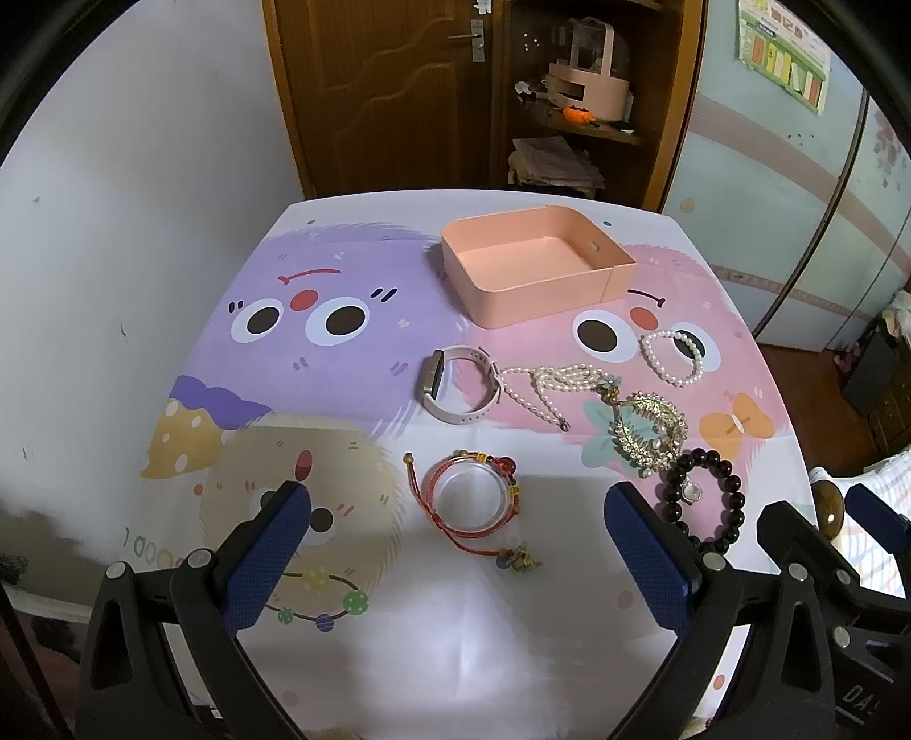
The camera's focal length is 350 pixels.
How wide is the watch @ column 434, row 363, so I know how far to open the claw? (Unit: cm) 6.3 cm
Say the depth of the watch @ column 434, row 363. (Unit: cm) 27.8 cm
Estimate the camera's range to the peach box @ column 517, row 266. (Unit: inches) 14.6 in
